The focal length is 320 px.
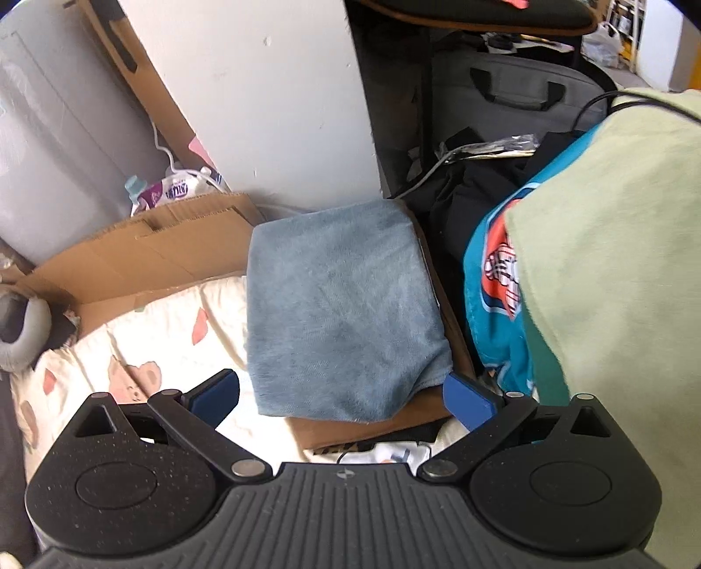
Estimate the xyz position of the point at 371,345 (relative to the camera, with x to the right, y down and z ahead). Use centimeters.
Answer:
(2.9, 5.7, 40.1)

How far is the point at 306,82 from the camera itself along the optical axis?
34.2 cm

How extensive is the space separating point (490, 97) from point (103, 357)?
103.2 cm

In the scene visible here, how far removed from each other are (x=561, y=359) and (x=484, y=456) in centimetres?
18.7

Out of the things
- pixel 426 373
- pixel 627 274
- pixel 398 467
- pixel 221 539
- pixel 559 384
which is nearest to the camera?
pixel 221 539

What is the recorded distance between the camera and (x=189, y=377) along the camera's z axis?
0.572m

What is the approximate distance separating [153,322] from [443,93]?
0.780 metres

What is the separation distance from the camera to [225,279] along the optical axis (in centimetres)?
64.2

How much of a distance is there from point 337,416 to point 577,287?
28.3 centimetres

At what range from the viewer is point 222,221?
1.574 feet

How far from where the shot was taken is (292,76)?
33.1 cm

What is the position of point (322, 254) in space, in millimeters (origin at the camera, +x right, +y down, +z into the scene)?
(-36, -62, 458)

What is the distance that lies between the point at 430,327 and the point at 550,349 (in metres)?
0.198

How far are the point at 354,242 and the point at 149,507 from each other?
439mm

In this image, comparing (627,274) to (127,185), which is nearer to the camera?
(627,274)

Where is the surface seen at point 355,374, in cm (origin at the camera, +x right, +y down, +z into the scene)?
(0.9, 9.0, 38.2)

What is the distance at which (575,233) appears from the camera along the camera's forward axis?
6.99 inches

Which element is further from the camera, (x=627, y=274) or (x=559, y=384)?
(x=559, y=384)

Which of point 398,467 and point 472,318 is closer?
point 398,467

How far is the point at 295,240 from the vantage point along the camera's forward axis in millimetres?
470

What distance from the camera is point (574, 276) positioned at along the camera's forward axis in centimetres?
18.1

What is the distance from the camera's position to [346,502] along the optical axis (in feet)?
0.164

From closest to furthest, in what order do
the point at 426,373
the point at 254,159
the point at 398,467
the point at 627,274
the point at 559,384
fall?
the point at 398,467 → the point at 627,274 → the point at 559,384 → the point at 426,373 → the point at 254,159
